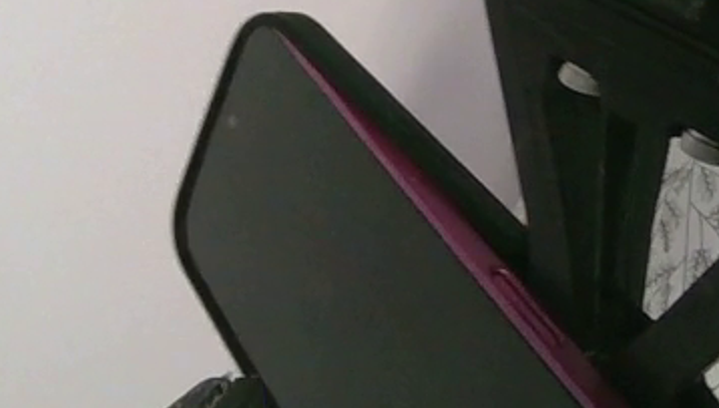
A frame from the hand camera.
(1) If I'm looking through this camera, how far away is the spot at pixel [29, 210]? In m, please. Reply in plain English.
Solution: The spot at pixel [29, 210] has a depth from the camera of 0.376 meters.
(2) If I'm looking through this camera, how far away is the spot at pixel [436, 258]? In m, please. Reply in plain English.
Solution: The spot at pixel [436, 258] has a depth from the camera of 0.158 meters.
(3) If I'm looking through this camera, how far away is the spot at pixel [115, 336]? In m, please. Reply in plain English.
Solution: The spot at pixel [115, 336] has a depth from the camera of 0.407 meters.
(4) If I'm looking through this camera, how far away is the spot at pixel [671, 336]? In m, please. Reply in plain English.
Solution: The spot at pixel [671, 336] has a depth from the camera of 0.127 meters.
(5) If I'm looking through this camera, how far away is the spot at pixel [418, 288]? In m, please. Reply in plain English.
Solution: The spot at pixel [418, 288] has a depth from the camera of 0.163 meters.
